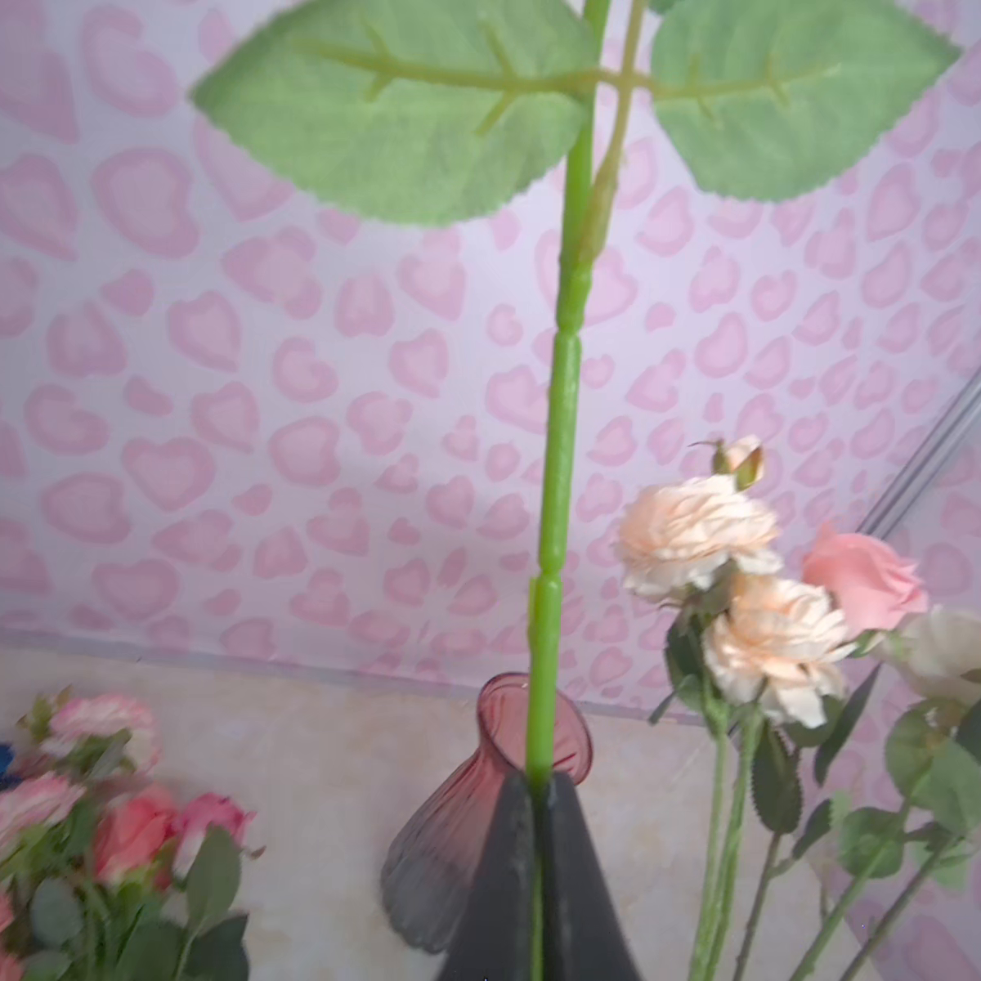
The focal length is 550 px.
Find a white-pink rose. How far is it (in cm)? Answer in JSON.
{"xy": [213, 808], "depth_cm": 41.8}
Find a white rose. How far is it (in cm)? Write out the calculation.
Pixel: (693, 526)
Edges: (617, 556), (773, 513)
Apparent size = sqrt((773 - 617)^2 + (556 - 513)^2) = 162 px
Actual size: about 7.4 cm
Distance from the camera = focal length * actual size / apparent size = 550 * 7.4 / 162 = 25.1 cm
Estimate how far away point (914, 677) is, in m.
0.326
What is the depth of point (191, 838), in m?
0.401
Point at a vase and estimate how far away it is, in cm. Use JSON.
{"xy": [432, 860], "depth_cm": 44.0}
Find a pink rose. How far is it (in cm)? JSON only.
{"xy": [857, 566], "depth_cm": 28.0}
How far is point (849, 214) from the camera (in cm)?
61.0
